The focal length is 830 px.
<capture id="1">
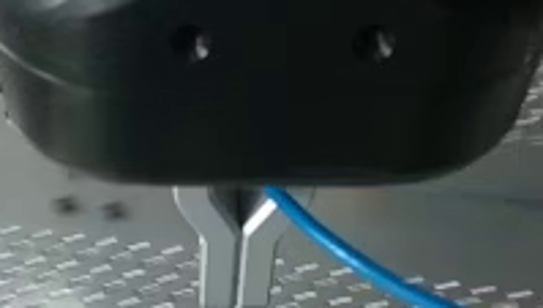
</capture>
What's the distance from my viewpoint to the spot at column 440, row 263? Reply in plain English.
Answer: Estimated at 49.8 cm.
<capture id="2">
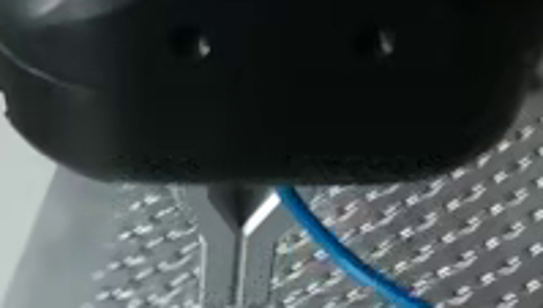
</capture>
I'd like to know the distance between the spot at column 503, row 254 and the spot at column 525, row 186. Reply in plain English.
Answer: Somewhere around 4.1 cm.
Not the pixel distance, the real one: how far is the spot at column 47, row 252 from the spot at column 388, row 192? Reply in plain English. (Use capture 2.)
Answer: approx 18.8 cm
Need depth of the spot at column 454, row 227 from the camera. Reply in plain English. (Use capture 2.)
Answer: 42.7 cm or so.
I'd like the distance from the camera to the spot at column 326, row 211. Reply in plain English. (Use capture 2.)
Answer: 44.2 cm.
